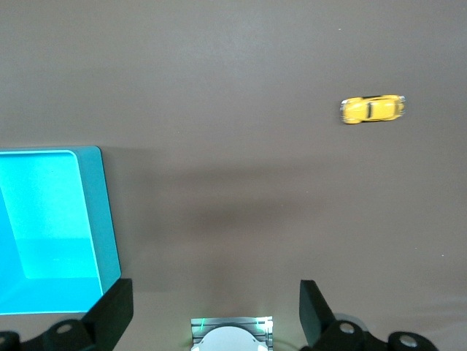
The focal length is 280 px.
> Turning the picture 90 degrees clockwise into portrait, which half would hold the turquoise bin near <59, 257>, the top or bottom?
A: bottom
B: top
B
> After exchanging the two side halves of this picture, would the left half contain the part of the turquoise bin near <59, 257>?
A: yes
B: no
B
